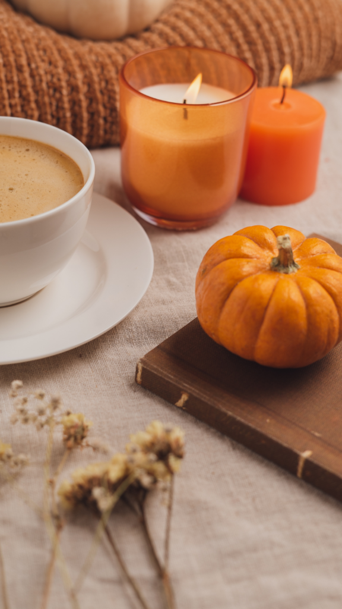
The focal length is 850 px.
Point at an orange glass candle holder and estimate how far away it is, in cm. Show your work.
Pixel: (185, 136)
Opposite edges: (176, 228), (190, 47)
Apparent size = sqrt((190 - 176)^2 + (228 - 47)^2) = 182 px
Real size: about 10.5 cm
Distance = focal length * real size / apparent size = 850 * 10.5 / 182 = 49.0 cm
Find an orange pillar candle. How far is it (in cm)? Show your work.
Pixel: (282, 147)
Opposite edges: (274, 204), (288, 66)
Apparent size = sqrt((288 - 274)^2 + (204 - 66)^2) = 139 px
Real size: about 8.6 cm
Distance = focal length * real size / apparent size = 850 * 8.6 / 139 = 52.6 cm
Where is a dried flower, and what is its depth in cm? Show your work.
Pixel: (132, 463)
Opposite edges: (61, 501), (182, 439)
Apparent size = sqrt((182 - 61)^2 + (501 - 439)^2) = 136 px
Real size: about 5.7 cm
Distance = focal length * real size / apparent size = 850 * 5.7 / 136 = 35.6 cm
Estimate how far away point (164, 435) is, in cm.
35.7
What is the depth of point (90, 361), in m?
0.426
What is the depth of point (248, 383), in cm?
40.0
